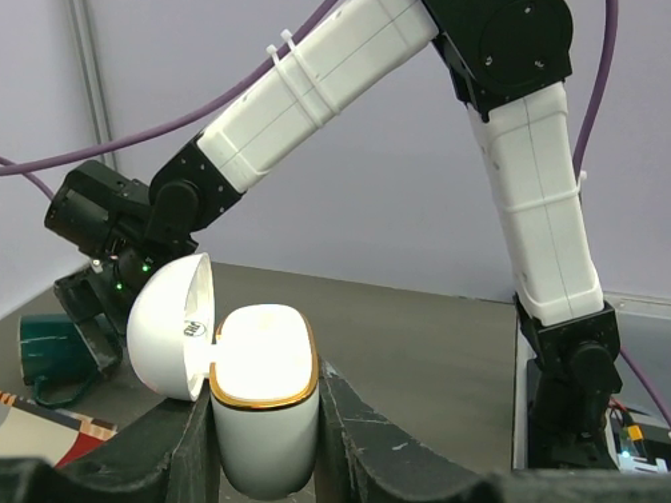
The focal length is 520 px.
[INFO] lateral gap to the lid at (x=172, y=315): Left by 2 centimetres
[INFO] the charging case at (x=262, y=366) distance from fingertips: 3 centimetres
